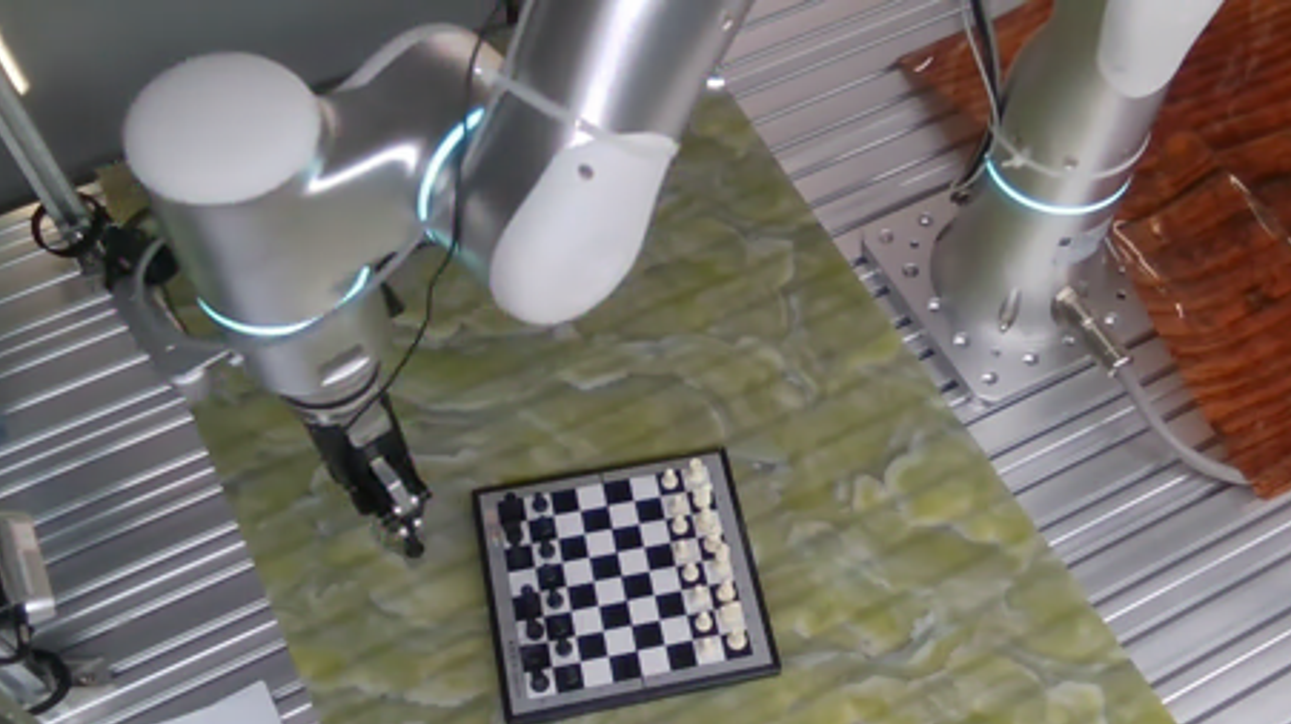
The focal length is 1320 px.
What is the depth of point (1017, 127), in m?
1.039
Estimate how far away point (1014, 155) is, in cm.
106.0
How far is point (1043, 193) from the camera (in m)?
1.069
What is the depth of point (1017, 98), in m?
1.025
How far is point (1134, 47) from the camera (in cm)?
91.7
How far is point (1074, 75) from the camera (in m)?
0.966
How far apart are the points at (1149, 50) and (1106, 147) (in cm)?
10.3
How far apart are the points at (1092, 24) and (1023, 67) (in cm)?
9.6
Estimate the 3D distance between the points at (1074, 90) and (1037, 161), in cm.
7.9
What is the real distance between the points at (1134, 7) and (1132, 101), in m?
0.109
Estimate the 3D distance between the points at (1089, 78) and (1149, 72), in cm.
4.3
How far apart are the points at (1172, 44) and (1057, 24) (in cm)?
8.2
